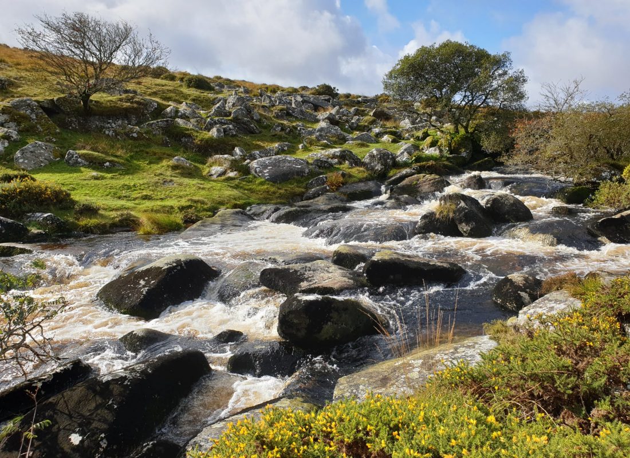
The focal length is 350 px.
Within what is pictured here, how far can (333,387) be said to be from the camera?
7090 millimetres

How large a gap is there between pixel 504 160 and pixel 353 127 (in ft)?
70.8

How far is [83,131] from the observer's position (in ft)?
99.9

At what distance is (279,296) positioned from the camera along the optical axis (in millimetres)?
10992

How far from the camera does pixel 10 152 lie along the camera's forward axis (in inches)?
945

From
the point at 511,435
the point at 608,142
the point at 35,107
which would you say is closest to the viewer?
the point at 511,435

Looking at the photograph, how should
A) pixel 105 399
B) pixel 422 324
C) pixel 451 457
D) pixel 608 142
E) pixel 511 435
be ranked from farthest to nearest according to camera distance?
pixel 608 142, pixel 422 324, pixel 105 399, pixel 511 435, pixel 451 457

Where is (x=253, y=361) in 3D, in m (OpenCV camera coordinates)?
(-1.41, 3.04, 7.97)

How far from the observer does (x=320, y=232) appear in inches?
732

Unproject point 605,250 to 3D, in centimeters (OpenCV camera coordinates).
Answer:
(1155, 86, 1385)

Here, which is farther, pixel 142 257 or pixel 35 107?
pixel 35 107

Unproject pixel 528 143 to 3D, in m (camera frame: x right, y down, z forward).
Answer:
(15.61, -6.25, 25.39)

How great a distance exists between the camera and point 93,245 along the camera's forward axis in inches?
640

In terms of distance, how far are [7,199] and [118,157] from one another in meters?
10.7

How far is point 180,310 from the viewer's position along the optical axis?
1104 centimetres

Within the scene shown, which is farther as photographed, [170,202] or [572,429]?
[170,202]

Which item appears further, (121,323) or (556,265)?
(556,265)

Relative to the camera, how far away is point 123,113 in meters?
33.6

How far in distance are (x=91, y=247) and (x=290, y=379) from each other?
1323cm

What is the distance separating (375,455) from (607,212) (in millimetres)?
20229

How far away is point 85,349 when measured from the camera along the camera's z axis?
8.80 m

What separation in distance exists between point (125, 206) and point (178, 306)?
39.4ft

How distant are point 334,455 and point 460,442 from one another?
4.30 ft
